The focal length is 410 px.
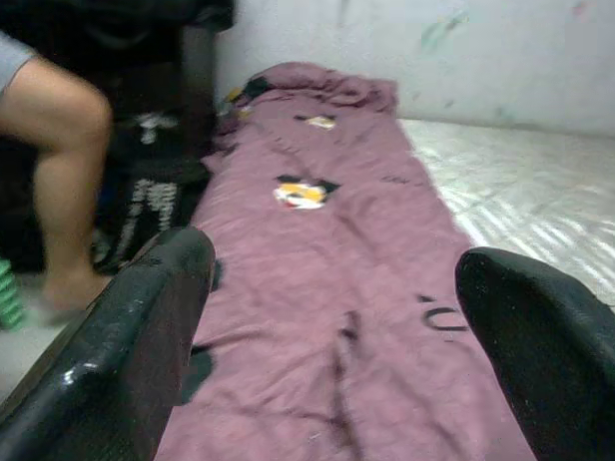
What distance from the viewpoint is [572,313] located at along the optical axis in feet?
0.212

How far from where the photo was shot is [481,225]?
71.6cm

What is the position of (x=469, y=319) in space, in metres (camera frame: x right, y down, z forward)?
(0.039, 0.022, 0.098)

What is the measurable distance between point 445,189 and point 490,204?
0.095m

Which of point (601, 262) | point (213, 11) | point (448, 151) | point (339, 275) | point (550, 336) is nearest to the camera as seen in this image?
point (550, 336)

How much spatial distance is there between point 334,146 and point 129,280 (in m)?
0.905

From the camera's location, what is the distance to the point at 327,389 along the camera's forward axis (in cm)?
33.8

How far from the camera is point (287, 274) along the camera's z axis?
493mm

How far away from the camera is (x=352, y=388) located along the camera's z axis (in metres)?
0.311

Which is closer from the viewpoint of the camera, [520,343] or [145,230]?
[520,343]

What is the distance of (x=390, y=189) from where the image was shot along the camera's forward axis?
2.499 ft

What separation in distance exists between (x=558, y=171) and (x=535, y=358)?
1147mm

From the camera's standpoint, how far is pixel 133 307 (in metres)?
0.063

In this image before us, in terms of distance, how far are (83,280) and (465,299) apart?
97.2 cm

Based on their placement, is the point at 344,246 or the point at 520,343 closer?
the point at 520,343

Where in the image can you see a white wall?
(438,51)

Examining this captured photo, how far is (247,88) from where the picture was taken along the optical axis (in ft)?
4.186

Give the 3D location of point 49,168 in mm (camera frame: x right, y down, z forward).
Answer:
(-513, -124, 808)
